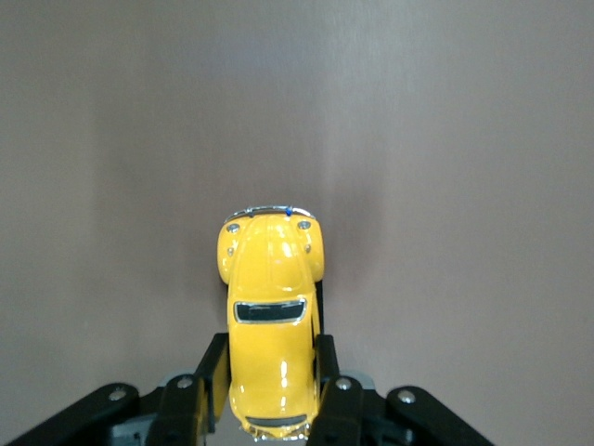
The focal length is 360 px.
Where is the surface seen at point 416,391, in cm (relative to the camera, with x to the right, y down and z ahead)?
(3.6, 5.1, 10.9)

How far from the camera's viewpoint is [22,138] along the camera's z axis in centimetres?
16.6

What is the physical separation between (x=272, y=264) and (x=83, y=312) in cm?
10.1

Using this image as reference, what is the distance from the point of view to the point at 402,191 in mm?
170

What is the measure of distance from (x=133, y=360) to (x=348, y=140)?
0.489 ft

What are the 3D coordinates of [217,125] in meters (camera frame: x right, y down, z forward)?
(-0.038, -0.046, 0.167)

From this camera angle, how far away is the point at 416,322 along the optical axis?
175 millimetres

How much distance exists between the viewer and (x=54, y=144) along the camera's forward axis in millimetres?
167

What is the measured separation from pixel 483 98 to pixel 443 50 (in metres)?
0.029

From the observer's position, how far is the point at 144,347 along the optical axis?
0.175 metres

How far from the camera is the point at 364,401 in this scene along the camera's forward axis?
0.113 m

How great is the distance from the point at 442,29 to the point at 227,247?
0.139 meters

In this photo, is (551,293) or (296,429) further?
(551,293)

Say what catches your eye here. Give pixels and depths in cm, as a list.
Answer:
- car (270,315): 14.5 cm

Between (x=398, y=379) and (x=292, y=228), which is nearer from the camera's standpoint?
(x=292, y=228)

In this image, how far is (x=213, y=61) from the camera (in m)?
0.164

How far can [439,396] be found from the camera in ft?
0.586

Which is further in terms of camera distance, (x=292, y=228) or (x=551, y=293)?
(x=551, y=293)
